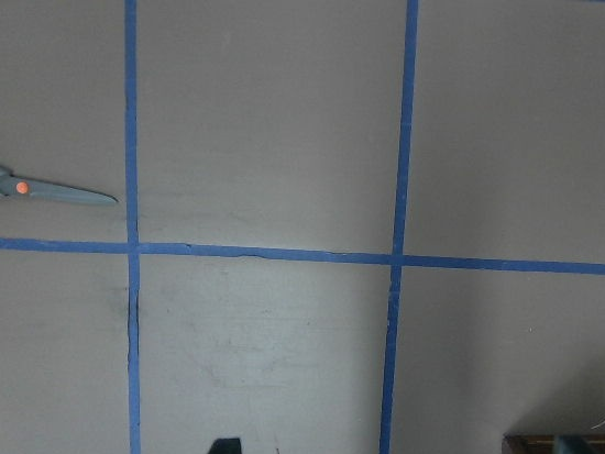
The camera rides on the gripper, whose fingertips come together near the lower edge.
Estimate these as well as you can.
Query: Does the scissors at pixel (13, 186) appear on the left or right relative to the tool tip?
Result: Left, no doubt.
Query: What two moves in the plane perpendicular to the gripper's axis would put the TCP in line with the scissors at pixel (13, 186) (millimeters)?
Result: The gripper should go 316 mm left and 97 mm up.
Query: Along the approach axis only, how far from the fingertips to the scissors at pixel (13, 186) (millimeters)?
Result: Approximately 302 mm.
